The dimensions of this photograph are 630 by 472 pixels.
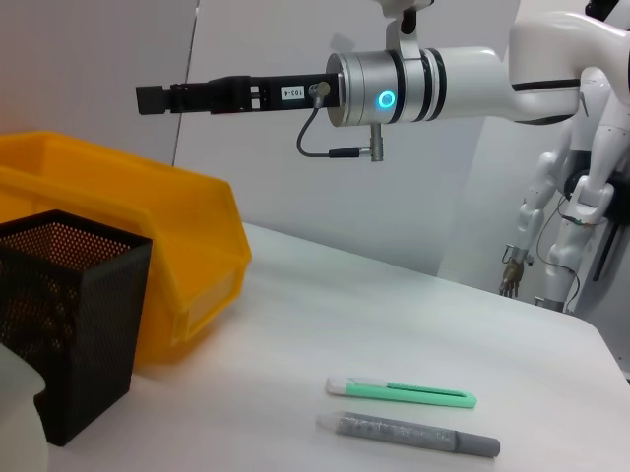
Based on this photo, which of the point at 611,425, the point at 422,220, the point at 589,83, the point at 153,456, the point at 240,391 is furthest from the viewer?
the point at 589,83

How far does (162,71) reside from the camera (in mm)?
754

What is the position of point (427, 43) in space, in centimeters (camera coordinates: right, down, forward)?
(15.3, -25.0, 77.2)

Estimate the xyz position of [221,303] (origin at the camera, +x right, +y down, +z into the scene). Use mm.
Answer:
(-72, 54, 497)

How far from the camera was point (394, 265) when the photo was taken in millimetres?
818

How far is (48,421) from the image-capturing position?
340 millimetres

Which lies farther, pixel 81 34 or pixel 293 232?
pixel 293 232

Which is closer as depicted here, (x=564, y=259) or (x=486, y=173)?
(x=564, y=259)

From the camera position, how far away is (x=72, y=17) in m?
0.56

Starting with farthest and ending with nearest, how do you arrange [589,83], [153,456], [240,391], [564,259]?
1. [589,83]
2. [564,259]
3. [240,391]
4. [153,456]

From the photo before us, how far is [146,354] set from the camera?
1.406ft

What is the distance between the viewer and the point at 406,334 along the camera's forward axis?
1.983 feet

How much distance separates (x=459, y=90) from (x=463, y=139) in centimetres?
28.6

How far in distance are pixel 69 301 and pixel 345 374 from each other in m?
0.25

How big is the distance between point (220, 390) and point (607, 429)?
33.0 cm

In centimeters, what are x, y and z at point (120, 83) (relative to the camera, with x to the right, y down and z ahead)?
(-20.8, -17.3, 67.0)

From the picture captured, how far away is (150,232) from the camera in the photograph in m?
0.39

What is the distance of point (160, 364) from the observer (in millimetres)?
451

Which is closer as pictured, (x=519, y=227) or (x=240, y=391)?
(x=240, y=391)

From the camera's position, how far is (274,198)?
0.85m

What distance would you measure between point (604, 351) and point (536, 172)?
1.76m

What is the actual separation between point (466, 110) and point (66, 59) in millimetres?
374

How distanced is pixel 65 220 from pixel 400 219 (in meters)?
0.53
